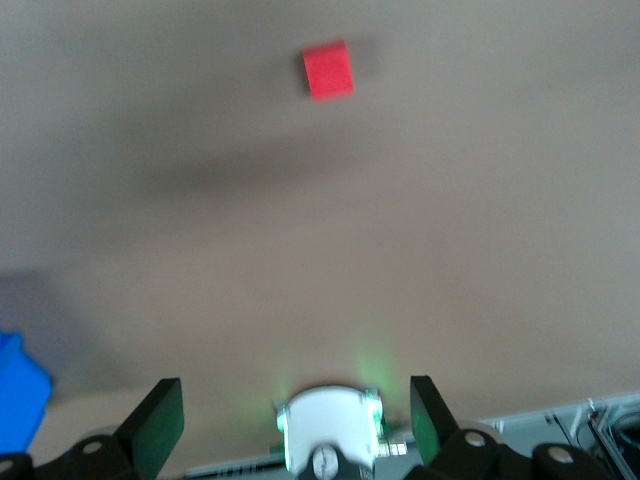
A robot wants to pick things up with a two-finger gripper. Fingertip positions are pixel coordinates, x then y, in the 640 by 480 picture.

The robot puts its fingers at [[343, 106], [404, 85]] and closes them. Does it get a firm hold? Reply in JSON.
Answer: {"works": false, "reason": "misses"}

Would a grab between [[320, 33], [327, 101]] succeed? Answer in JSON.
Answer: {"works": true}

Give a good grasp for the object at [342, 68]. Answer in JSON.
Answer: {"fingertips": [[295, 74], [360, 60]]}

